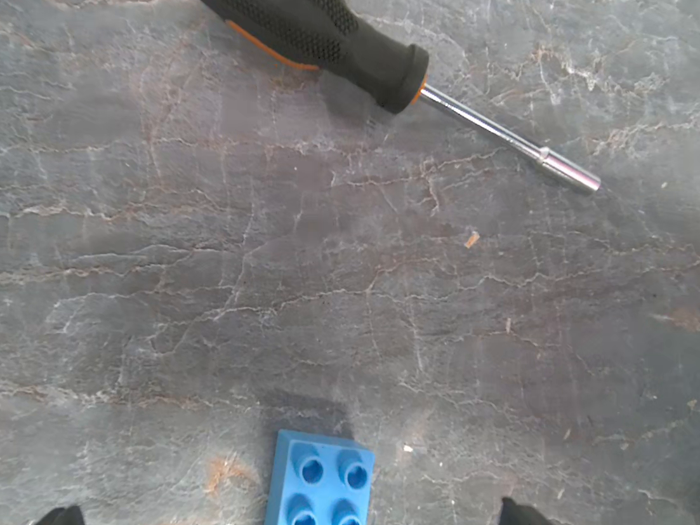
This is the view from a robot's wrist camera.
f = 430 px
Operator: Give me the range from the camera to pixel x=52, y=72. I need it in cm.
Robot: Approx. 14.5 centimetres
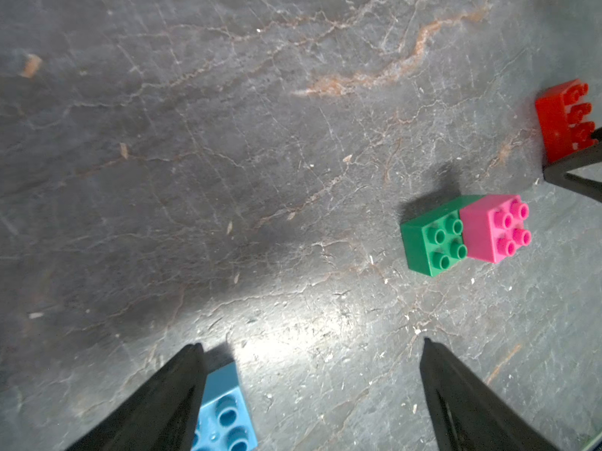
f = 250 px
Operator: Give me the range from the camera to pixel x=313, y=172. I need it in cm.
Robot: Approx. 14.1 centimetres
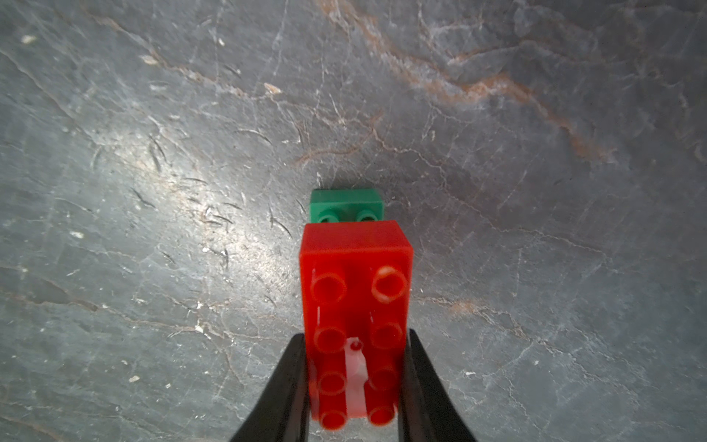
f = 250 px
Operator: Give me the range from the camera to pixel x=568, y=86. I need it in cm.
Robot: Approx. 11.3 centimetres
